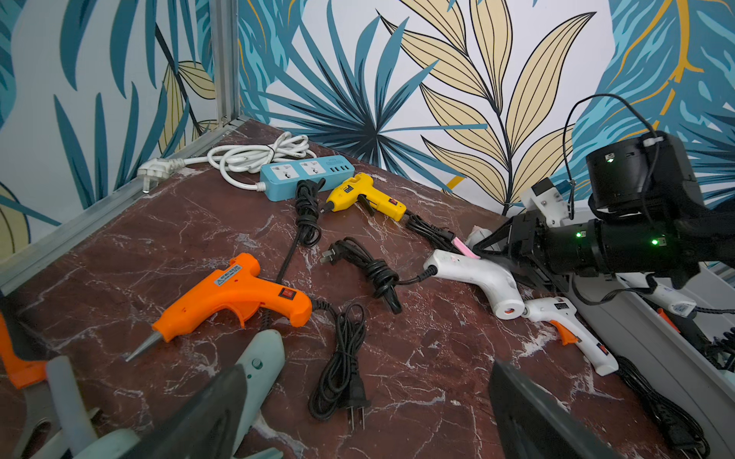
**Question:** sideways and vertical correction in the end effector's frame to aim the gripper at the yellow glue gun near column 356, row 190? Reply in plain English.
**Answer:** It's 17mm to the left and 54mm down.

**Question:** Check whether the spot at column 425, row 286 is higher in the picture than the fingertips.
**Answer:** Yes.

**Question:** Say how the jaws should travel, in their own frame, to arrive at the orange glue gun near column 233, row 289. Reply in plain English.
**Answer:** Shift 132mm to the left, 78mm down and 140mm forward.

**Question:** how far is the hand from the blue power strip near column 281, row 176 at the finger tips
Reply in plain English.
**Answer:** That's about 346mm.

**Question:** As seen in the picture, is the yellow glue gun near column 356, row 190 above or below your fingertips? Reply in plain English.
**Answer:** The yellow glue gun near column 356, row 190 appears above the fingertips in the picture.

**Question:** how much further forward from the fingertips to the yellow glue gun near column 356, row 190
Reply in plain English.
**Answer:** The yellow glue gun near column 356, row 190: 351mm.

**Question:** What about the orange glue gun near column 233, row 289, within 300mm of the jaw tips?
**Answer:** Yes.

